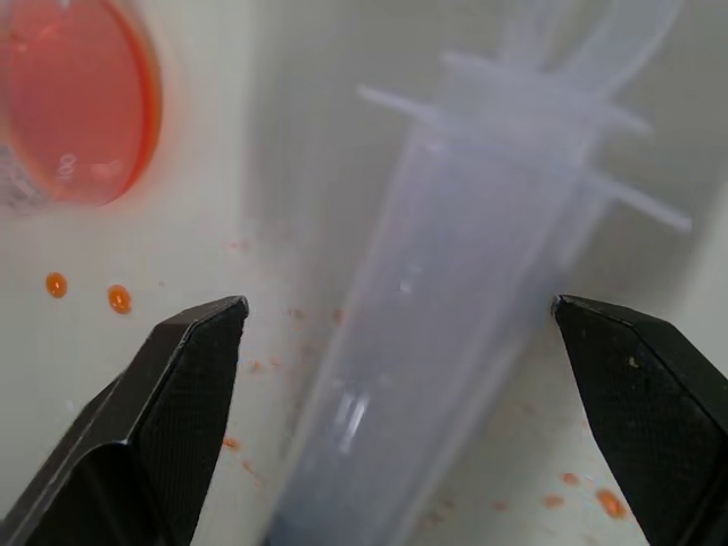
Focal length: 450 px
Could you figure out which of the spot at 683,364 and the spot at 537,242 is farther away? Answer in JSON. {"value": "spot at 537,242"}
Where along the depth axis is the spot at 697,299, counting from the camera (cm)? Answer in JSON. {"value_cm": 9.4}
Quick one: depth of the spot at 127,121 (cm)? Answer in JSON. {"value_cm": 14.1}
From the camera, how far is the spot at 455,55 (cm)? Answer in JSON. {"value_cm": 9.3}
